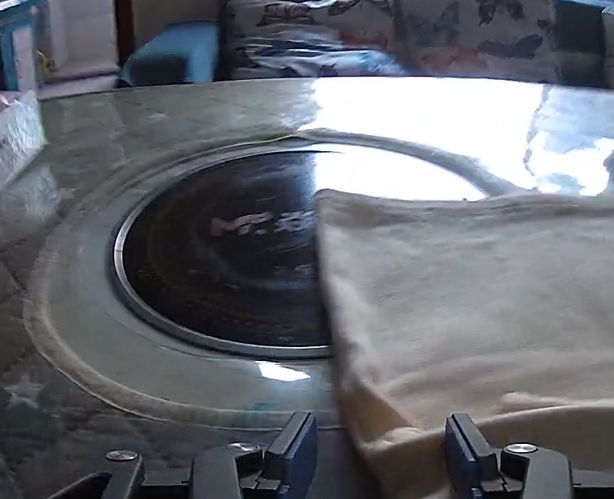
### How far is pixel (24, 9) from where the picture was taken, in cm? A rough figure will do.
276

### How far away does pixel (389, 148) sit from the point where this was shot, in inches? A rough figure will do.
17

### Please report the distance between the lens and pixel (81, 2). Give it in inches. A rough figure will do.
148

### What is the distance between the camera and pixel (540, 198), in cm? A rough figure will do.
33

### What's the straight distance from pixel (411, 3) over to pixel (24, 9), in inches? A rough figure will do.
93

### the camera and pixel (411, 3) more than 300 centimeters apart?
No.

